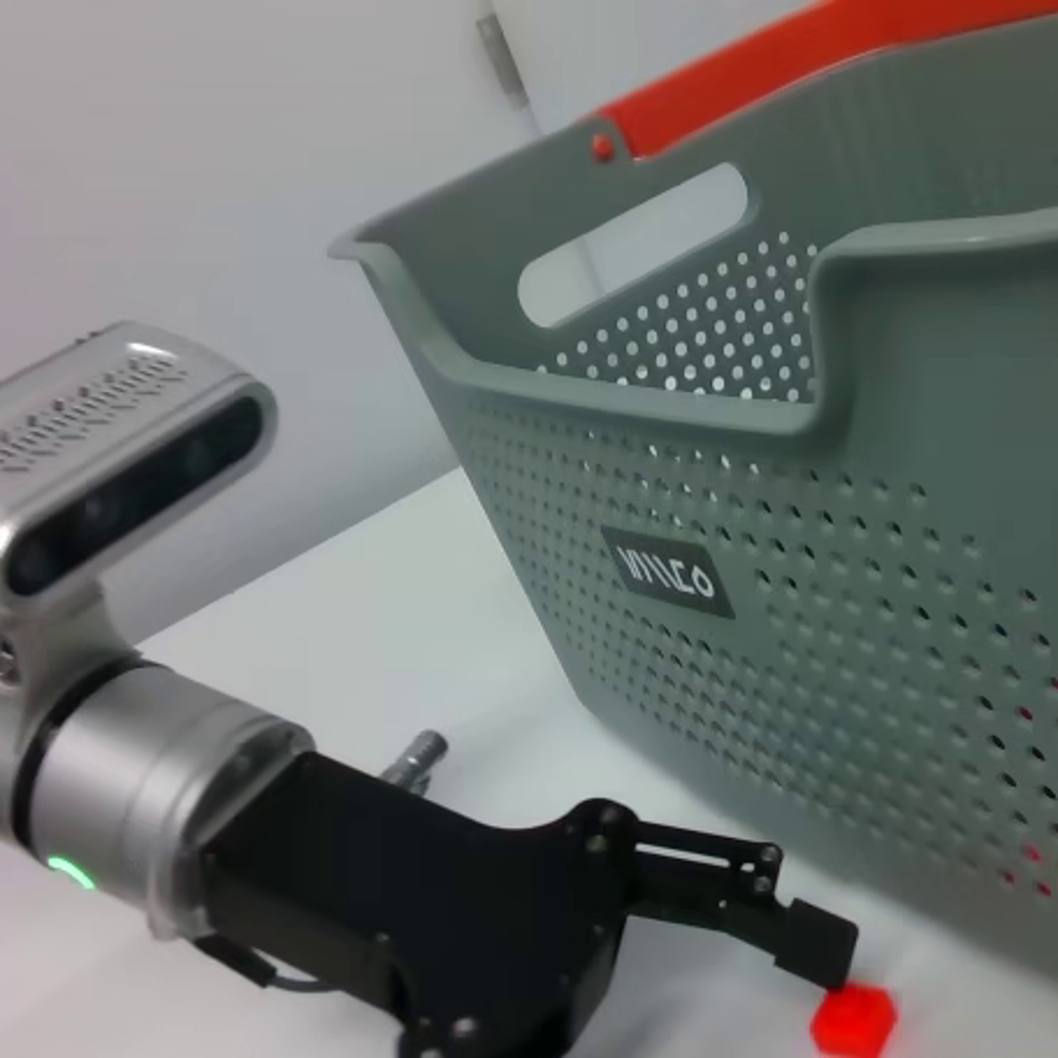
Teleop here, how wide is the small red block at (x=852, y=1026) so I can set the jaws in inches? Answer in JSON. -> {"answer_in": 0.7}
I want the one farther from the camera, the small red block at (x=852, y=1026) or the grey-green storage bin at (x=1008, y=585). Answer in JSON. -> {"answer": "small red block"}
